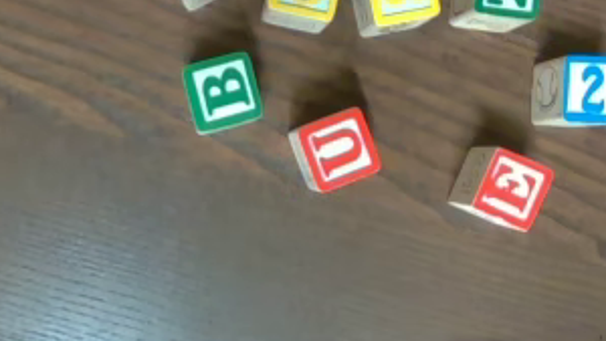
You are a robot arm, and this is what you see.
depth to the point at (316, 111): 32.3 cm
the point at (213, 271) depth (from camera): 31.7 cm
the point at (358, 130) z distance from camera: 29.5 cm
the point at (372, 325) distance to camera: 33.0 cm
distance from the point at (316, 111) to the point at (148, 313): 12.8 cm
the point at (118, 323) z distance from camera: 31.0 cm
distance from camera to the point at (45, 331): 30.4 cm
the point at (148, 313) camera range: 31.2 cm
